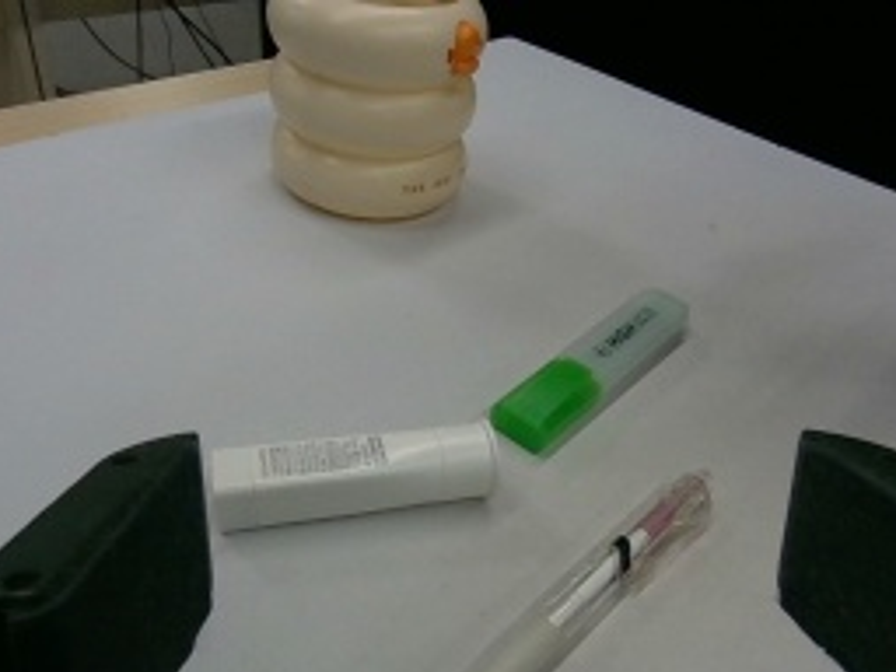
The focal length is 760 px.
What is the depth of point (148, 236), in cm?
35.1
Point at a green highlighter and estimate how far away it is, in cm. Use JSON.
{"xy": [589, 369], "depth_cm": 29.5}
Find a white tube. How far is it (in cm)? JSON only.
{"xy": [351, 474], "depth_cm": 23.1}
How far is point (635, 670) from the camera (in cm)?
21.6
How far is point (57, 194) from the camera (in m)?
0.37
